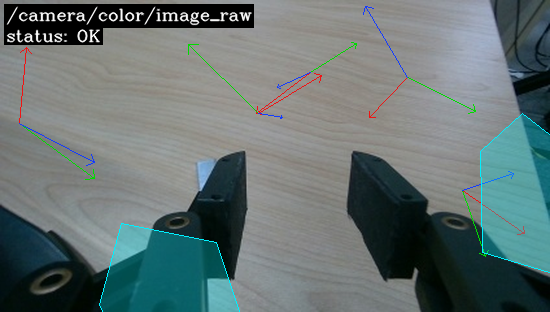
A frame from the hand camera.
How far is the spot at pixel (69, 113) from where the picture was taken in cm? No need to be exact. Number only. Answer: 23
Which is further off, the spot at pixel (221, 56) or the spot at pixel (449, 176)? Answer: spot at pixel (221, 56)
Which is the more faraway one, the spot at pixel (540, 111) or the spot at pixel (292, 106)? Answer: spot at pixel (540, 111)
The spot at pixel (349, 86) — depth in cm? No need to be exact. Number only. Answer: 25
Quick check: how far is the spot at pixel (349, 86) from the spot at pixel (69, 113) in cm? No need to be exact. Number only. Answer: 24
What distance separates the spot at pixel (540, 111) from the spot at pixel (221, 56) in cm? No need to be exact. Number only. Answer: 126
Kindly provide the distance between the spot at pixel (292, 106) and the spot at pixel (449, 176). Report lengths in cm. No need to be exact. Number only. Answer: 12
